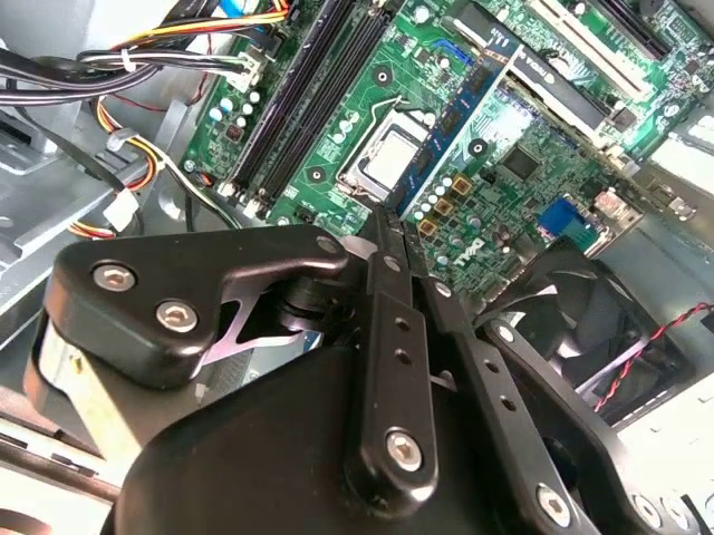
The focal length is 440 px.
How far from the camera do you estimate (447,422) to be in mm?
84

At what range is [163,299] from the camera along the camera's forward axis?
0.076 m

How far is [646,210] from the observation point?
256mm

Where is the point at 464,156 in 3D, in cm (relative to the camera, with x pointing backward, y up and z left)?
(-28.5, 6.9, -7.0)

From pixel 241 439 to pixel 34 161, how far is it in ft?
1.033

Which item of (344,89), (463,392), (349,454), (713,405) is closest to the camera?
(349,454)

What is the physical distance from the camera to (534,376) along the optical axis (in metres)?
0.109

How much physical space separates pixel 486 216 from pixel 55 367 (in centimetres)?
27.5

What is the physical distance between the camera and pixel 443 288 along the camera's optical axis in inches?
5.17

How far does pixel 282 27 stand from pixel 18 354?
0.785 ft

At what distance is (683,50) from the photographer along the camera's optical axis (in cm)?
24.8

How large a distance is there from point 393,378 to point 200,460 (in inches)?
1.35

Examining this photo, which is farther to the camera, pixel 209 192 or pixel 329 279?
pixel 209 192

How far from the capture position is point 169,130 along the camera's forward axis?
0.289 m

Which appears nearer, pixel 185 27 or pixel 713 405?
pixel 713 405

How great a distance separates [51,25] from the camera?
0.891 feet

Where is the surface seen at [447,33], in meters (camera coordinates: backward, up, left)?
(-0.249, 0.130, -0.052)

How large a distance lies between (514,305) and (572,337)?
0.186ft

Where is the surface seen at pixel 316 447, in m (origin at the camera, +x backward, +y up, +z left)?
(-0.067, -0.028, 0.006)

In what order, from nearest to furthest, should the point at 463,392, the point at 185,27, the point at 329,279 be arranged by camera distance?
1. the point at 463,392
2. the point at 329,279
3. the point at 185,27

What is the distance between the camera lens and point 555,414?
0.335ft

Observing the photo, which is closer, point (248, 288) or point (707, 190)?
point (248, 288)

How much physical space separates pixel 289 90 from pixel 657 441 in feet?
0.839
